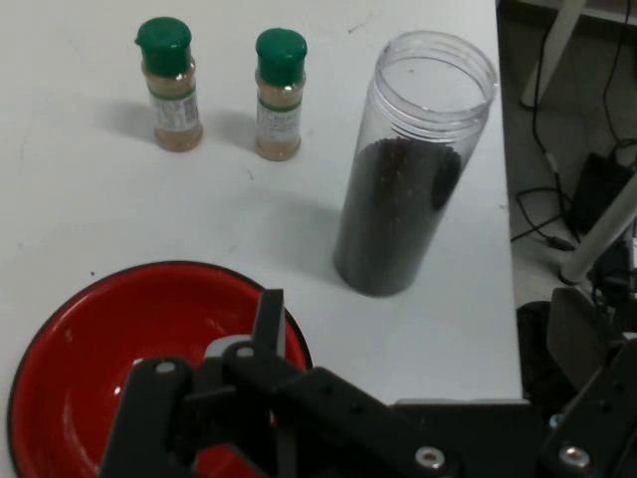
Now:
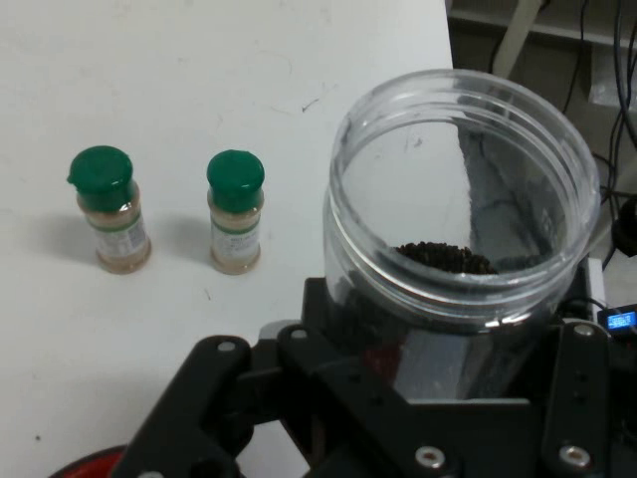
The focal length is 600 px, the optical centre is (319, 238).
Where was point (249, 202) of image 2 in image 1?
[292, 76]
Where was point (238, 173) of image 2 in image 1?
[284, 44]
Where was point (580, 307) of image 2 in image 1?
[622, 283]
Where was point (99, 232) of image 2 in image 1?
[158, 101]
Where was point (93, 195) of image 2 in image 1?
[155, 55]
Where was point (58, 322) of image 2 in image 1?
[117, 185]
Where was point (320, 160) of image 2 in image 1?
[363, 74]
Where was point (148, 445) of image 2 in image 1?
on the gripper
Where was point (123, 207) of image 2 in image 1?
[180, 76]
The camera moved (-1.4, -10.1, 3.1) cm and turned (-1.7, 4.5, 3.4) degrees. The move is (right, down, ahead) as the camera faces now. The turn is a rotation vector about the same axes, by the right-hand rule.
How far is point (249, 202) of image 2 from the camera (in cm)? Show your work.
Same point in image 1: (292, 76)
Lens distortion: small
Without the rotation = (292, 76) rotated by (1.7, -4.5, -3.4) degrees = (234, 59)
Parallax in y = 59 - 202 = -143 px
Pixels from centre = 59 - 238 = -179 px
Depth = (focal length * move down - pixels from centre * move ahead) / parallax = (600 * (-10.1) - (-179) * 3.1) / (-143) = (-6060 - (-554.9)) / (-143) = -5505.1 / (-143) = 38.5 cm
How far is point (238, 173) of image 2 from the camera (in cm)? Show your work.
Same point in image 1: (284, 44)
Lens distortion: small
Without the rotation = (284, 44) rotated by (1.7, -4.5, -3.4) degrees = (224, 26)
Parallax in y = 26 - 173 = -147 px
Pixels from centre = 26 - 238 = -212 px
Depth = (focal length * move down - pixels from centre * move ahead) / parallax = (600 * (-10.1) - (-212) * 3.1) / (-147) = (-6060 - (-657.2)) / (-147) = -5402.8 / (-147) = 36.8 cm
